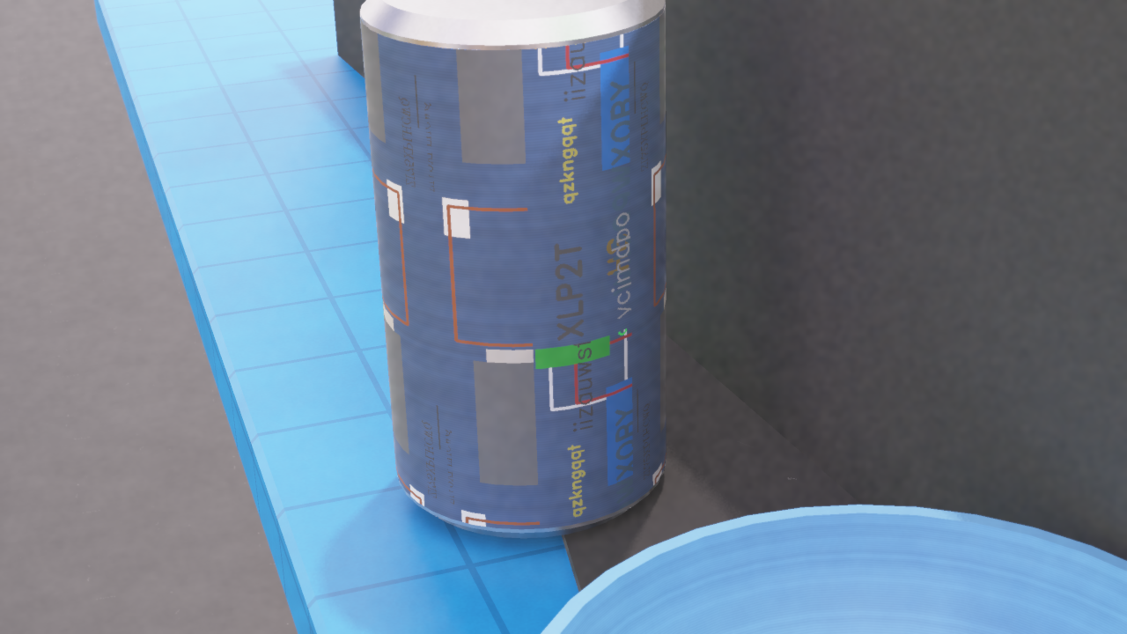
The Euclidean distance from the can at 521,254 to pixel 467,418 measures 4.2cm.
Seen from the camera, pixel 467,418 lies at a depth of 37.1cm.
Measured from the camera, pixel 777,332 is 41.9cm away.
